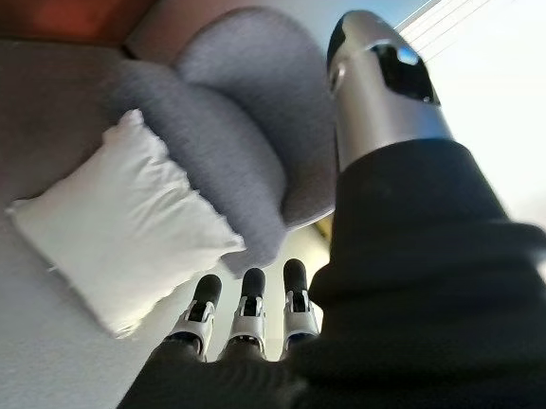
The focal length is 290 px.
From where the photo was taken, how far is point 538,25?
1.15m

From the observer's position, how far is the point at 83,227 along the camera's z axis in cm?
58.9

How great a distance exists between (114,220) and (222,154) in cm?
30.2

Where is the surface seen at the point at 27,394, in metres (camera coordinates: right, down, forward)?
(-0.439, 0.339, 0.514)

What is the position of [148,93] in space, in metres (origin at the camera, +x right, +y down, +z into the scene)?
(-0.285, -0.255, 0.674)

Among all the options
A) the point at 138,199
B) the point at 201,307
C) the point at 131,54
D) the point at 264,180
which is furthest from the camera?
the point at 131,54

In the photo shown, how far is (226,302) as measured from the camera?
980 mm

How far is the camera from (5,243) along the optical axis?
60.4 centimetres

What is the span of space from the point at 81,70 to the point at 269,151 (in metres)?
0.73

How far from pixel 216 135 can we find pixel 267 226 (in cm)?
28.0

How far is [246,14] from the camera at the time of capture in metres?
0.83

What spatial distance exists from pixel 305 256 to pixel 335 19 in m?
1.24

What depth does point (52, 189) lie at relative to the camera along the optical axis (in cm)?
63.7

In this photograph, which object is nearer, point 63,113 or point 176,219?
point 176,219

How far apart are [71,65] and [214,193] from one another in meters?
0.80

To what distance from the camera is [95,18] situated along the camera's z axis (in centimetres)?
110.2

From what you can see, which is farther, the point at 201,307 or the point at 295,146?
the point at 295,146

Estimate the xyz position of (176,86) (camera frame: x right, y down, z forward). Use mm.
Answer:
(-250, -307, 766)

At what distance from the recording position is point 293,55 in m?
1.05

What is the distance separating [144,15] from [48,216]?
1.10m

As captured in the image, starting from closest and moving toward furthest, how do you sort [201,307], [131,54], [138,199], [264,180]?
[201,307], [138,199], [264,180], [131,54]

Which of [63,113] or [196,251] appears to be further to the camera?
[63,113]

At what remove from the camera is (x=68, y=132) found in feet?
2.86
